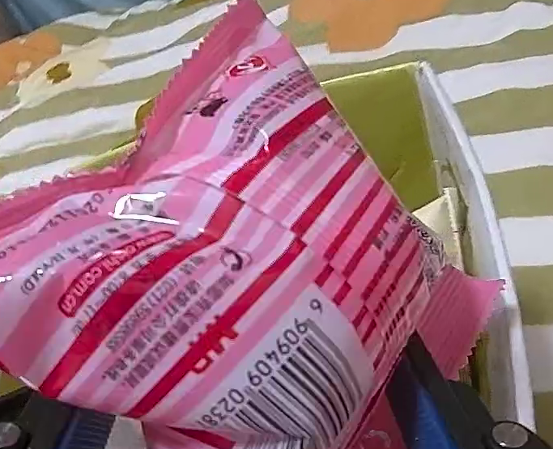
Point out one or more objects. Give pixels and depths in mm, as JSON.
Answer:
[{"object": "pink striped packet", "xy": [210, 241], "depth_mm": 76}]

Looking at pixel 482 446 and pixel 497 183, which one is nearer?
pixel 482 446

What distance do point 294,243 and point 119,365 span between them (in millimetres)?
33

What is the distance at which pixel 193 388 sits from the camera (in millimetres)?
71

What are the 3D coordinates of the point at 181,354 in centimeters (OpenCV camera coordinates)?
(-1.4, 1.9, 7.0)

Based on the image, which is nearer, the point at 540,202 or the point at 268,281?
the point at 268,281

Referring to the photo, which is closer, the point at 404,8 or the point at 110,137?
the point at 404,8

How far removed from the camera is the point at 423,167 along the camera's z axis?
30.1 cm

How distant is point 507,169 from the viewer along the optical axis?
0.563m

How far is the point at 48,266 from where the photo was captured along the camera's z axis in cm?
6.7

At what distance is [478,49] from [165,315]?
2.525 feet

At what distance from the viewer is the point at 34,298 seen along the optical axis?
0.214 feet

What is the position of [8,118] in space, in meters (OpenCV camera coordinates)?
(-0.653, -0.258, 1.069)

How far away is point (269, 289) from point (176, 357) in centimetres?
1.7

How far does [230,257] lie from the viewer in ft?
0.248

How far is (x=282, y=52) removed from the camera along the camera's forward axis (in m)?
0.105

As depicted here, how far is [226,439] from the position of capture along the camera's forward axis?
0.265ft

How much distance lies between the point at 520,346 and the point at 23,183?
0.998 metres
